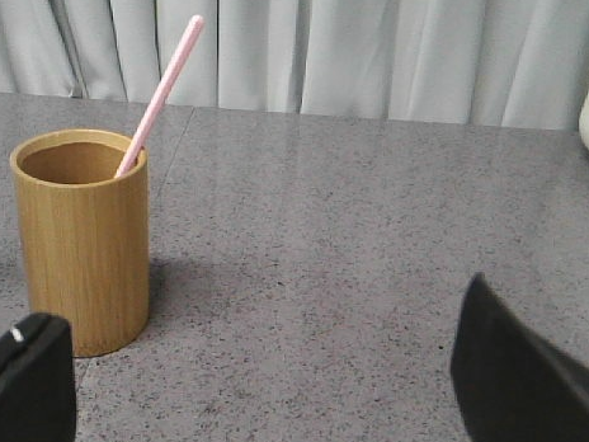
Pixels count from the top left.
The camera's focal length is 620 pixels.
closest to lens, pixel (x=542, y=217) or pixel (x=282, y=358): pixel (x=282, y=358)
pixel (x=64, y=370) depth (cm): 10.9
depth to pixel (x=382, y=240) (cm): 56.9
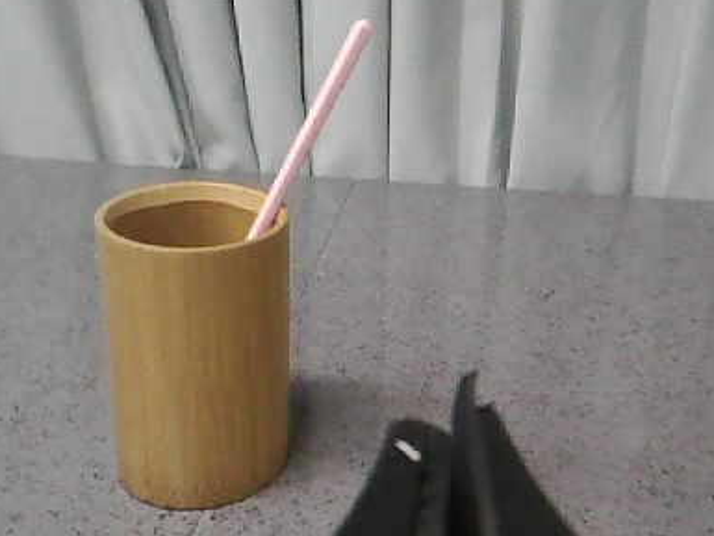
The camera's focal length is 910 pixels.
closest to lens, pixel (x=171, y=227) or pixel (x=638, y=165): pixel (x=171, y=227)
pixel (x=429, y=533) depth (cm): 8.6
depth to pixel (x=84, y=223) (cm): 73.3
